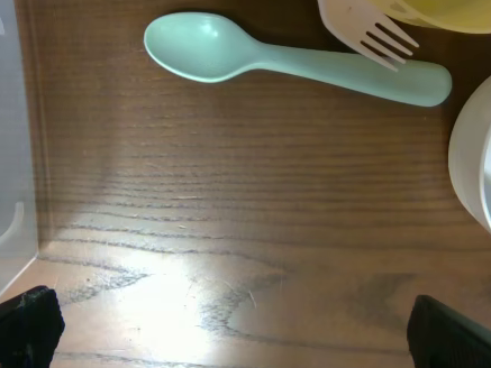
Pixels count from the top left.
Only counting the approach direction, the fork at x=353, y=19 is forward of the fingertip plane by 131 millimeters.
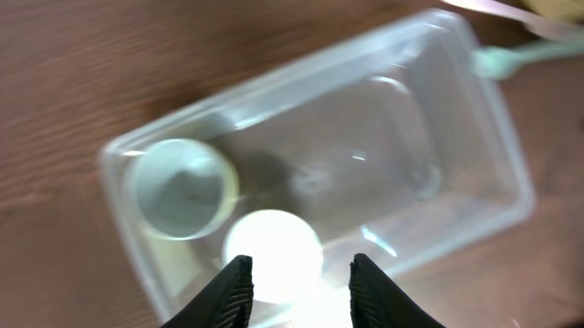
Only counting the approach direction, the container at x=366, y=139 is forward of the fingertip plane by 244 millimeters.
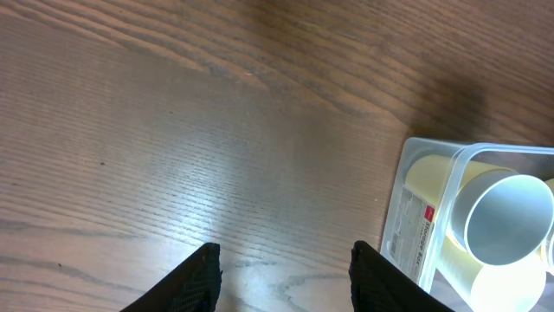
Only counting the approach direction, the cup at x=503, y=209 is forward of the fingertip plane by 121 millimeters.
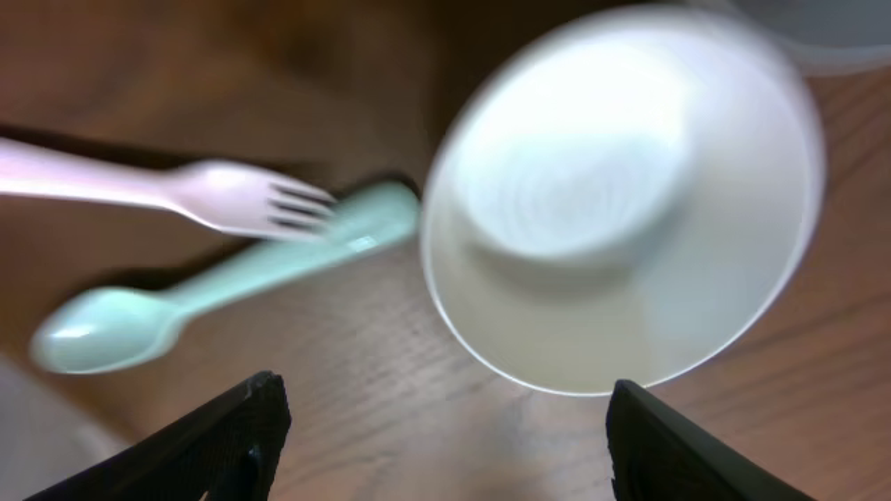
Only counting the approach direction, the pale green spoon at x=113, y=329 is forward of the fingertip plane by 77 millimeters.
